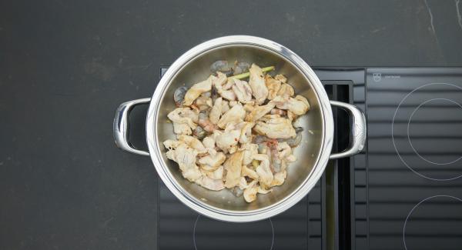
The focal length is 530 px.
the pot rim span across = 12 inches.
the stainless steel pot - width = 12 inches.
the marinated chicken strip at 276,128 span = 3 inches.
distance from the pot handle at 354,130 to the pot rim at 209,208 = 10 inches.
